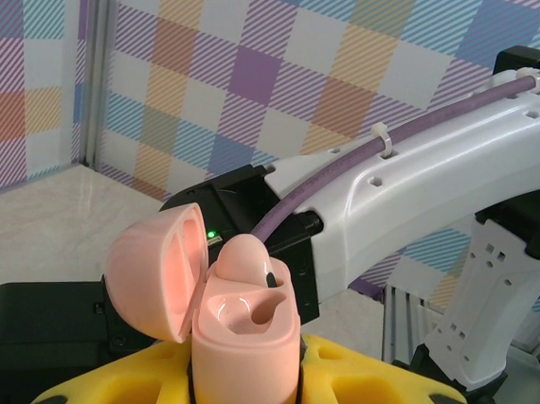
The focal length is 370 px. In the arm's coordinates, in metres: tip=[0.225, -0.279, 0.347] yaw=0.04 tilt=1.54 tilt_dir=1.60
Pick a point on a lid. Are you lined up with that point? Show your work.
Lid: pixel (157, 262)
Going straight down, the gripper lands at: (246, 356)
Gap right in the picture ~ -0.025 m
Gap up in the picture ~ -0.014 m (measured in the arm's xy plane; from this camera angle, the point appears above the landing spot)
Picture right, in the arm's axes = (cos(yaw), sin(yaw)) = (cos(0.04), sin(0.04)) = (0.999, 0.040)
Picture up, in the arm's axes = (-sin(yaw), cos(yaw)) = (-0.040, 0.999)
Move = gap right * picture right + gap up * picture up = -0.025 * (0.999, 0.040) + (-0.014) * (-0.040, 0.999) = (-0.024, -0.015) m
Target = tip + move = (0.225, -0.279) + (-0.024, -0.015) = (0.201, -0.294) m
Length of the move = sqrt((-0.024)**2 + (-0.015)**2) = 0.028 m
Lined up (within 0.02 m)? 0.028 >= 0.02, so no
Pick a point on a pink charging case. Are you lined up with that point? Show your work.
Pink charging case: pixel (243, 321)
Going straight down, the gripper lands at: (246, 356)
Gap right in the picture ~ -0.005 m
Gap up in the picture ~ -0.008 m (measured in the arm's xy plane; from this camera angle, the point appears above the landing spot)
Picture right, in the arm's axes = (cos(yaw), sin(yaw)) = (cos(0.04), sin(0.04)) = (0.999, 0.040)
Picture up, in the arm's axes = (-sin(yaw), cos(yaw)) = (-0.040, 0.999)
Move = gap right * picture right + gap up * picture up = -0.005 * (0.999, 0.040) + (-0.008) * (-0.040, 0.999) = (-0.005, -0.008) m
Target = tip + move = (0.225, -0.279) + (-0.005, -0.008) = (0.220, -0.287) m
Length of the move = sqrt((-0.005)**2 + (-0.008)**2) = 0.009 m
Lined up (within 0.02 m)? 0.009 < 0.02, so yes
